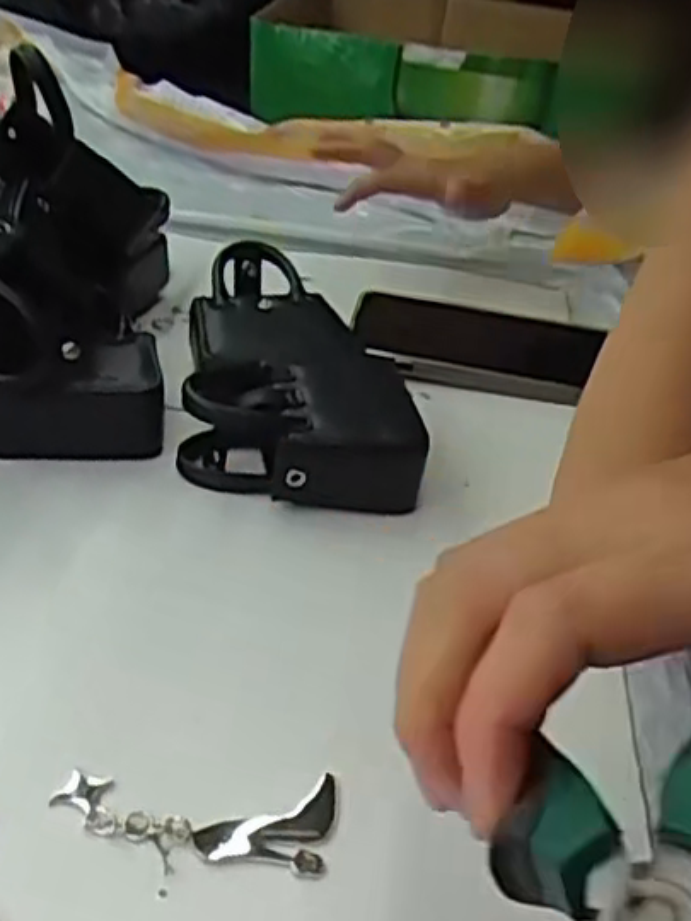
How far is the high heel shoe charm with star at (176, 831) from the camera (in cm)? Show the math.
Endpoints: (49, 807), (336, 810)
Physical span ≈ 8.2 cm
Apparent span = √((336 - 49)² + (810 - 807)²) = 287 px
Focal length ≈ 1040 px
Distance from the camera = focal length · physical span / apparent span = 1040 · 8.2 / 287 = 29.7 cm
